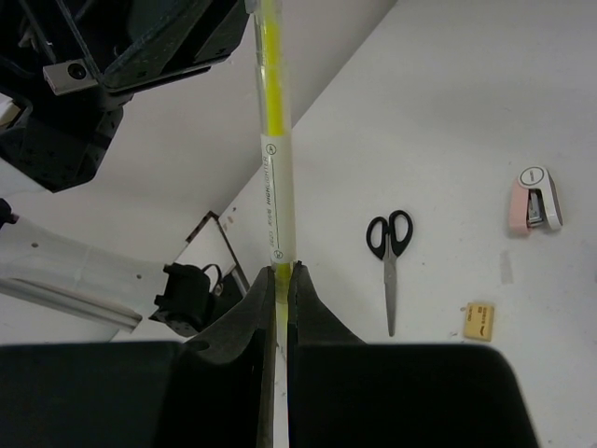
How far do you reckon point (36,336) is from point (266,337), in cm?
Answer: about 101.2 cm
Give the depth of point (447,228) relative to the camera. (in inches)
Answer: about 16.6 in
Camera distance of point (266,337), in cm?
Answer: about 7.8 cm
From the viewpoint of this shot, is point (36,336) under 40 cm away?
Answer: no
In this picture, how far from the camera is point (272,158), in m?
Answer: about 0.114 m
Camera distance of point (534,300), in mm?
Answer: about 329 mm
